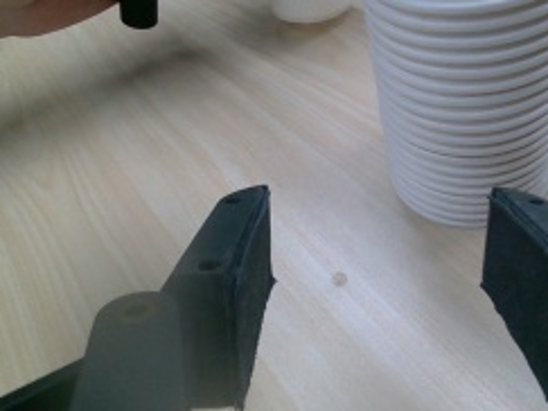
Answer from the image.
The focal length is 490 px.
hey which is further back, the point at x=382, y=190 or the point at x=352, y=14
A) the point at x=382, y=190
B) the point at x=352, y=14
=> B
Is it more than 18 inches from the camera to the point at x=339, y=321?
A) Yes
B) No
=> B
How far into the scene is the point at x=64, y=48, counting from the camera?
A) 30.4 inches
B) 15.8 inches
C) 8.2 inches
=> B
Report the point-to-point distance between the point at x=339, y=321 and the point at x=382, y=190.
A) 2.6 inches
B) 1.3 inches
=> A
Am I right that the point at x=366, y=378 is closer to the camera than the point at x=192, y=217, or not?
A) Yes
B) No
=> A
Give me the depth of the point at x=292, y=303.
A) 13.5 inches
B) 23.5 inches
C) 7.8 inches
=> C
